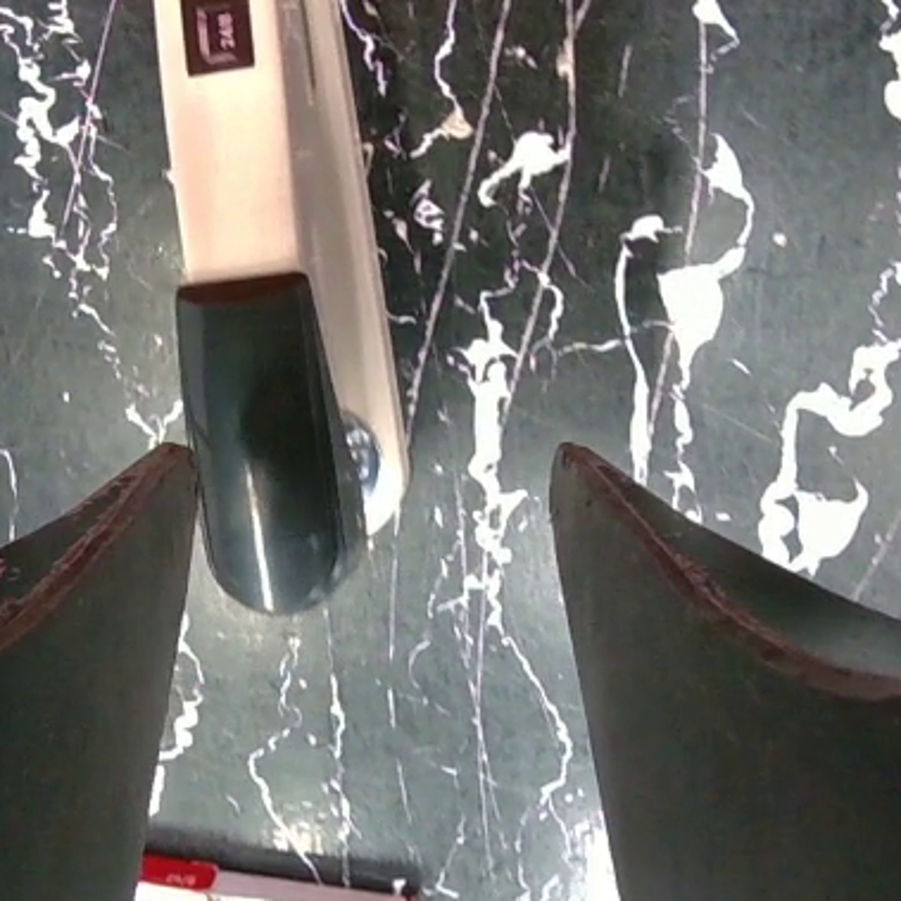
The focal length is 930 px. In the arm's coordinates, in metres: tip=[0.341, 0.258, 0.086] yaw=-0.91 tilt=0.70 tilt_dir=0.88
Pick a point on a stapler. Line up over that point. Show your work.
Stapler: pixel (286, 355)
Going straight down, the gripper lands at: (437, 378)
Offset right in the picture ≈ -0.021 m
Offset up in the picture ≈ 0.016 m
Picture right, in the arm's axes = (cos(yaw), sin(yaw)) = (cos(-0.91), sin(-0.91)) = (0.614, -0.790)
Picture up, in the arm's axes = (-sin(yaw), cos(yaw)) = (0.790, 0.614)
Move = offset right * picture right + offset up * picture up = -0.021 * (0.614, -0.790) + 0.016 * (0.790, 0.614) = (0.000, 0.026) m
New position = tip + move = (0.341, 0.258) + (0.000, 0.026) = (0.341, 0.284) m
Distance to move = sqrt(0.000^2 + 0.026^2) = 0.026 m
Lined up already (within 0.02 m)? 0.026 >= 0.02, so no
